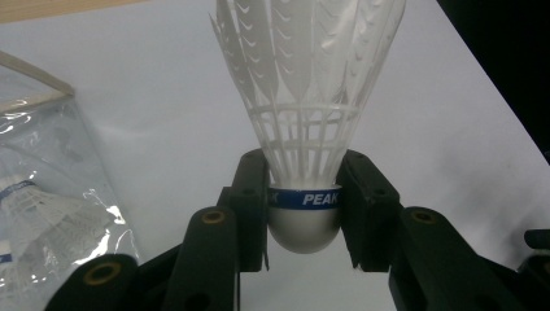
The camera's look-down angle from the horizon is 66°.
